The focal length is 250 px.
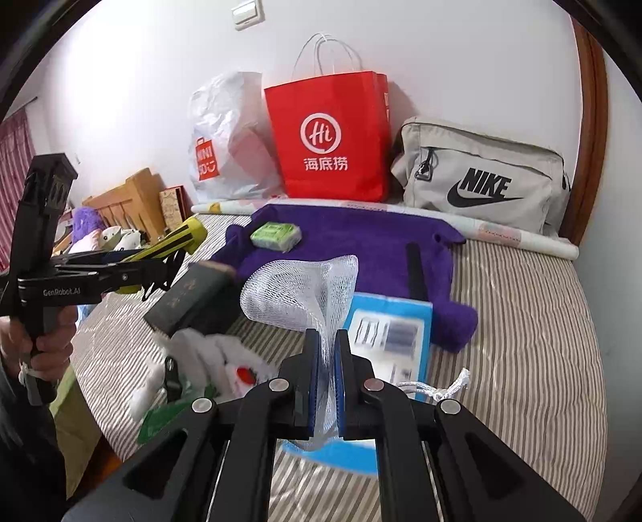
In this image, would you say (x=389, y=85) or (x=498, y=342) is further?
(x=389, y=85)

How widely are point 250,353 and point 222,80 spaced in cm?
54.8

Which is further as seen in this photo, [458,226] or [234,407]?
[458,226]

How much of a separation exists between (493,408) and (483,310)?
130mm

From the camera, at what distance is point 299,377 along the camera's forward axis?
0.262 feet

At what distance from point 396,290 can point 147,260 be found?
0.908ft

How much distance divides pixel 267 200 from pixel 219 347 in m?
0.35

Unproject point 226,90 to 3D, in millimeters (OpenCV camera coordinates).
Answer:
(-217, -397, 401)

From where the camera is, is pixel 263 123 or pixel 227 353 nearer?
pixel 227 353

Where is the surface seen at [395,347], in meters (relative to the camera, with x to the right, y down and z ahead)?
(0.056, 0.060, 0.186)

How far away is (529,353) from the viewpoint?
204 millimetres

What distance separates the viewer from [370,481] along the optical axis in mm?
149

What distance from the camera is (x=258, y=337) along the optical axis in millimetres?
285

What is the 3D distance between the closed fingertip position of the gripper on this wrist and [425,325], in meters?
0.11

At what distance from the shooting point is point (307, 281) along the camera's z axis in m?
0.14

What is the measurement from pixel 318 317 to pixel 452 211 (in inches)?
14.31

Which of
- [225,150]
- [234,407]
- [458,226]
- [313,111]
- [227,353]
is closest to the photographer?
[234,407]

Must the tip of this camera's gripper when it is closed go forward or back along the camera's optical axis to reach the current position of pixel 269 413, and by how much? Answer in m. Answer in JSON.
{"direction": "back", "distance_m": 0.068}

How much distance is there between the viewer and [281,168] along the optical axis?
1.708 ft

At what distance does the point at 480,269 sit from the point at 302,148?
40.0 cm

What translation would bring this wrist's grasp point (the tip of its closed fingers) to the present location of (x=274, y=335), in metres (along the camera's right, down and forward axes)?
(-0.063, 0.040, 0.156)

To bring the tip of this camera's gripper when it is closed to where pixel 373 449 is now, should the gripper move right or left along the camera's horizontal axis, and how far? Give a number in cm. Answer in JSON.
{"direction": "right", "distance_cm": 3.0}

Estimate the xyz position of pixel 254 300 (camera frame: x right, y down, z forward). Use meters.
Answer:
(-0.042, 0.017, 0.141)

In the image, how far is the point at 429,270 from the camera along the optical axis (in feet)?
1.04

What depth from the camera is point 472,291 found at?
0.959 ft

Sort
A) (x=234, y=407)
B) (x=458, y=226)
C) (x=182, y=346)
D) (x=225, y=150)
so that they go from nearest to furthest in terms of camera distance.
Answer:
1. (x=234, y=407)
2. (x=182, y=346)
3. (x=458, y=226)
4. (x=225, y=150)

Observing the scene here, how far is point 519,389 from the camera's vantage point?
178mm
